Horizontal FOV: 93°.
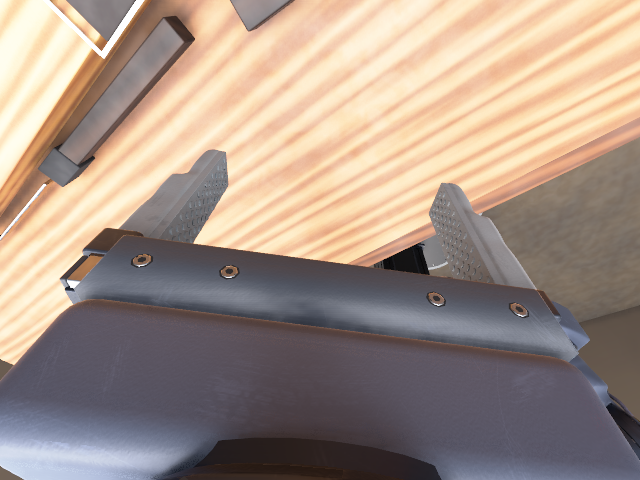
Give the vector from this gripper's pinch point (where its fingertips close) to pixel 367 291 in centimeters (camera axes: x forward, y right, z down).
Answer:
(-8.8, 0.5, 4.2)

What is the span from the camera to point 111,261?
7.0 cm

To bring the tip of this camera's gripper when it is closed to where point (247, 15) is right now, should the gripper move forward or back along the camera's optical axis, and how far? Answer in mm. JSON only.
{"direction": "forward", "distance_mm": 110}

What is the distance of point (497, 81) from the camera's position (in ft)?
1.08

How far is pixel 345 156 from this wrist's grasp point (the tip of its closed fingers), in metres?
0.25

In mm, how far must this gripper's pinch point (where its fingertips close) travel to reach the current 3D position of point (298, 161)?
255

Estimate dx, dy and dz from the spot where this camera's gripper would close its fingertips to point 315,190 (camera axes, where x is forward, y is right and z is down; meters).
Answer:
(0.267, -0.013, -0.040)

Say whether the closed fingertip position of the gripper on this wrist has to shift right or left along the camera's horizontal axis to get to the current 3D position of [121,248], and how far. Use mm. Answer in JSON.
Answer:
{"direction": "left", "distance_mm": 55}

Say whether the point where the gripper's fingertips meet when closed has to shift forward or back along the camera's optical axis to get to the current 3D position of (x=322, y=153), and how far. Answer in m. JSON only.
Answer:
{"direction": "forward", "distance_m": 0.232}

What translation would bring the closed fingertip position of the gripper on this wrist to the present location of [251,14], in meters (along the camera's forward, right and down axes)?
(0.110, -0.068, -0.172)

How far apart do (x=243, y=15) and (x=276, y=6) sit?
0.103 ft

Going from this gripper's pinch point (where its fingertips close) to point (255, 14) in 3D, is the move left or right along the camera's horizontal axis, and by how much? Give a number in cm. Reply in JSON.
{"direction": "left", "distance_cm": 6.4}

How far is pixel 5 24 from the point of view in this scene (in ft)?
0.86

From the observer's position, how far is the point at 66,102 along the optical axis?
320 millimetres

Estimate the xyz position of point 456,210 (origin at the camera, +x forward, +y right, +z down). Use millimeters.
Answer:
(135, 61, -13)

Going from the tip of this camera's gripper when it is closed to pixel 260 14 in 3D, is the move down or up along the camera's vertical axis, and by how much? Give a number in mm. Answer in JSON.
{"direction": "up", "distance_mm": 172}

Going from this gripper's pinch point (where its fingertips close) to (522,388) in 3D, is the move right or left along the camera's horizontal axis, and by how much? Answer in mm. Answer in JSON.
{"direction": "right", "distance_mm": 32}

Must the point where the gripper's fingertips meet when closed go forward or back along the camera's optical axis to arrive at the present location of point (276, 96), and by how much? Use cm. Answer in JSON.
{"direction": "forward", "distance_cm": 19.1}
